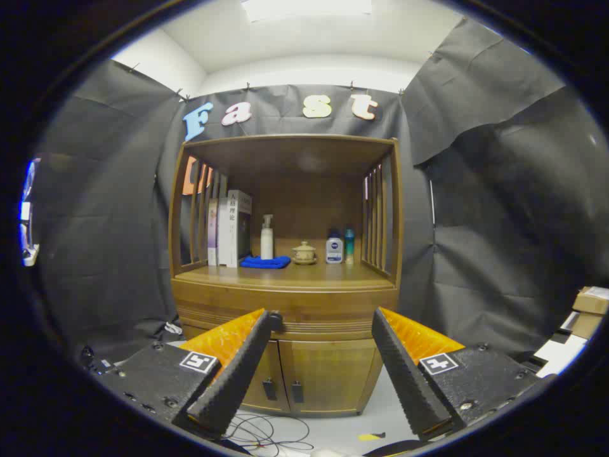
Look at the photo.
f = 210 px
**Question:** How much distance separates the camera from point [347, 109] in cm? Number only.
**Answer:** 117.0

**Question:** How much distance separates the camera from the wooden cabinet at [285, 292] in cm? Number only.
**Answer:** 41.1

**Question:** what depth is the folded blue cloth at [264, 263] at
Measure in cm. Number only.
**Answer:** 63.4

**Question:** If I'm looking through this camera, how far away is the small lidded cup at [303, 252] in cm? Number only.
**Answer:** 69.8

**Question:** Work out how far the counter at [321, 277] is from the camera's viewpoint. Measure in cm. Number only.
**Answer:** 52.6

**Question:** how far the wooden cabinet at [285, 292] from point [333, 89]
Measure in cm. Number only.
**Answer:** 159.2

